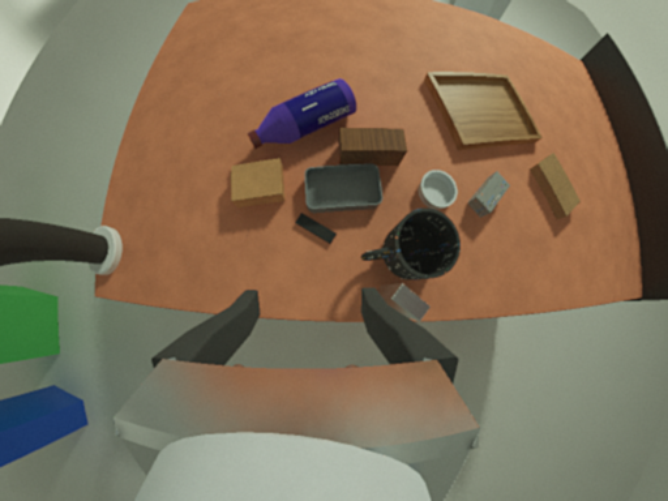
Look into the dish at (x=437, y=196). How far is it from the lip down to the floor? 2 cm
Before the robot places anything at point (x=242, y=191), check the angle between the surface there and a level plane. 1 deg
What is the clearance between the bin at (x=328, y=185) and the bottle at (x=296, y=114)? 5 cm
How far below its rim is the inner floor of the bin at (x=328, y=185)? 2 cm
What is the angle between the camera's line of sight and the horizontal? 82 deg
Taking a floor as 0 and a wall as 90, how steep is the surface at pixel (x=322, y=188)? 0 deg
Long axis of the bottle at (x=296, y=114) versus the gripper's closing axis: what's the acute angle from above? 29 deg
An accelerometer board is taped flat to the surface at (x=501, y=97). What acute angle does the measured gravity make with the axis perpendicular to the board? 0 deg
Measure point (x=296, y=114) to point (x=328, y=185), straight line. 12 cm
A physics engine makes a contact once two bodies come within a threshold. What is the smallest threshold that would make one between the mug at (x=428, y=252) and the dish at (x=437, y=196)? 3 cm
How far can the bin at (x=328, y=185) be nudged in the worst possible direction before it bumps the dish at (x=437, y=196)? 7 cm
